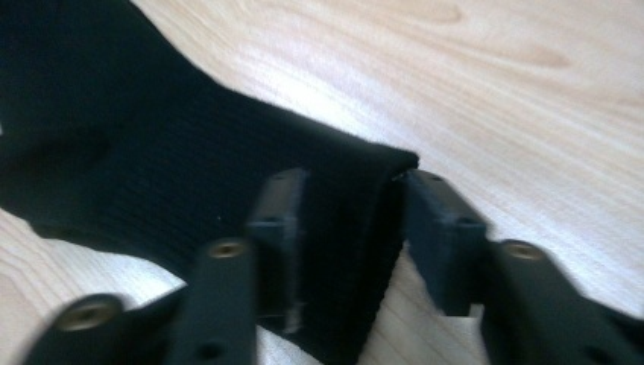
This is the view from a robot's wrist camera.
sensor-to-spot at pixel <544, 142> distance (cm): 13.0
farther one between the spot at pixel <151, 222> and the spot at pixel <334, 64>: spot at pixel <334, 64>
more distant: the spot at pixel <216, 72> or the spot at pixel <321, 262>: spot at pixel <216, 72>
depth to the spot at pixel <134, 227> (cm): 10.6
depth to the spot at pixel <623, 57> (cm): 14.0
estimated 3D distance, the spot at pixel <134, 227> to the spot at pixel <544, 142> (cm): 15.3
